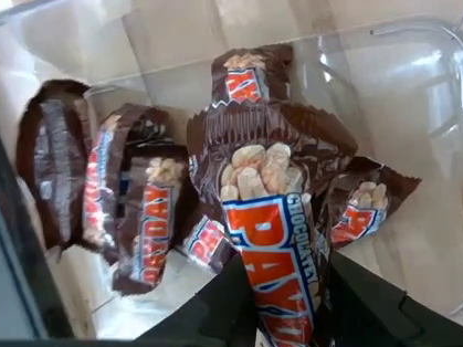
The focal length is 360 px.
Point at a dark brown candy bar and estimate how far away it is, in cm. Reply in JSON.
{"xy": [249, 71], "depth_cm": 15.5}
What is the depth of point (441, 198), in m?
0.166
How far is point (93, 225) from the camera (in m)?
0.198
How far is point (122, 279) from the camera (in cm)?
19.7
